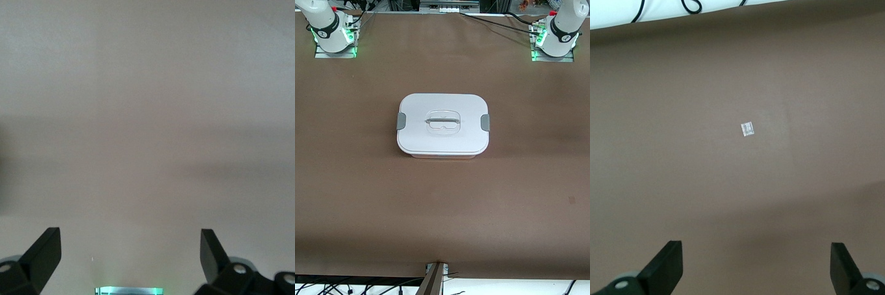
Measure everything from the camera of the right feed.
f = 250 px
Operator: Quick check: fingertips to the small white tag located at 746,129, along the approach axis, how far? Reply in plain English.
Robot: 407 mm in the pointing direction.
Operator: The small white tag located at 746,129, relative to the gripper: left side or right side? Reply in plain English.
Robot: My answer: left.
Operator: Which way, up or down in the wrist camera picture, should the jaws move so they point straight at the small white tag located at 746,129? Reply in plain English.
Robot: It has to go up to point at the small white tag located at 746,129.
